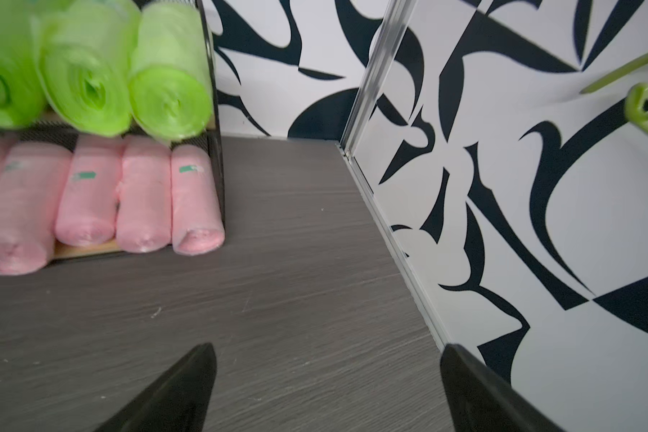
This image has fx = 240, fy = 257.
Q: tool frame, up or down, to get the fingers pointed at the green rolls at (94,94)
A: Up
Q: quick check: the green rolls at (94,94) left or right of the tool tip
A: Left
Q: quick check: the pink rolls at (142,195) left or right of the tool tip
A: Left
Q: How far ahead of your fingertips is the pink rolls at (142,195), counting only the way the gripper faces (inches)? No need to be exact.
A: About 7in
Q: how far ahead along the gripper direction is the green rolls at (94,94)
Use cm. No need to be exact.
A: About 11cm
